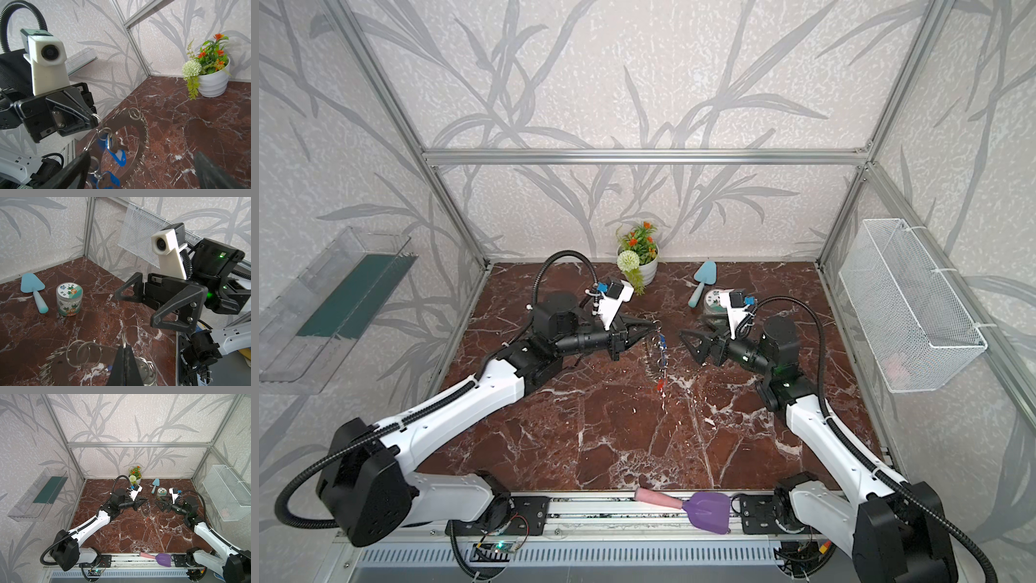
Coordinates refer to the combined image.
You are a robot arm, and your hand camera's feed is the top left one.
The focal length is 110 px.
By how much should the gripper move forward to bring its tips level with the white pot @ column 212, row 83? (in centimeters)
The white pot @ column 212, row 83 is 28.6 centimeters ahead.
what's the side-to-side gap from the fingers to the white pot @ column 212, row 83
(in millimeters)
About 258 millimeters to the right.
